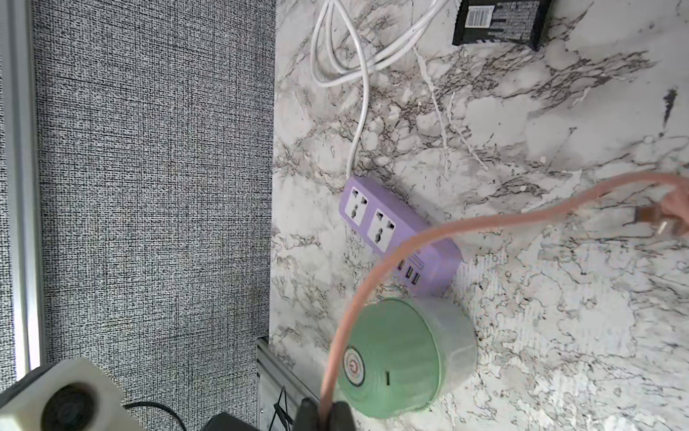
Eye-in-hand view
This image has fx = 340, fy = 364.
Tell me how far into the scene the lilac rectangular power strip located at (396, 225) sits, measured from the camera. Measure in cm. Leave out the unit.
35.4

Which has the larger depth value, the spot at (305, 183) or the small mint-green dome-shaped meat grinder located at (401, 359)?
spot at (305, 183)

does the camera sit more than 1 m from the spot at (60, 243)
no

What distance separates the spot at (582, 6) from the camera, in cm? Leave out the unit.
25.6

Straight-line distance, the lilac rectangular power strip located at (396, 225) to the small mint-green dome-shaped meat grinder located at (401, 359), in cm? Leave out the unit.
13.7

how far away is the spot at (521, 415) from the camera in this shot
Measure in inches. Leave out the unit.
11.0

